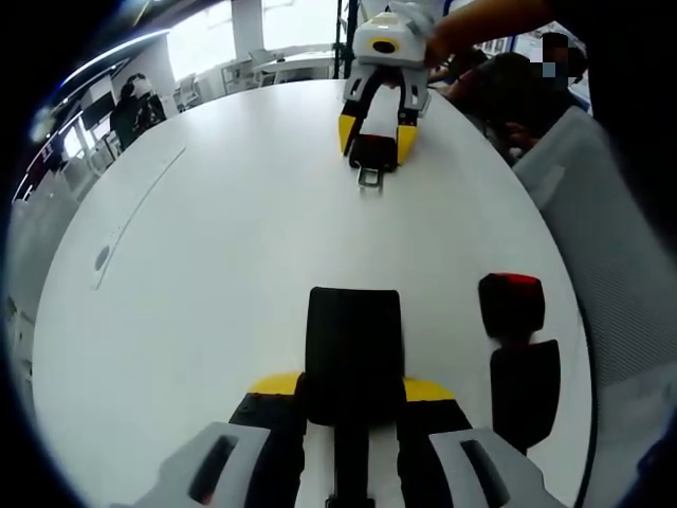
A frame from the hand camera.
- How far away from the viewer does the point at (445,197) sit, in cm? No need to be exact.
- approximately 21cm
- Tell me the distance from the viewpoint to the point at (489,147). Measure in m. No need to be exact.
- approximately 0.29m
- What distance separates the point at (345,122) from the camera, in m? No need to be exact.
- approximately 0.21m
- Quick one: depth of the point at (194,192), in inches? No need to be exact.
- approximately 9in
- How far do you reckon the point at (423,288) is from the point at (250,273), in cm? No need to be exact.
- approximately 13cm
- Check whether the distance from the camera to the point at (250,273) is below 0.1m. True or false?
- false
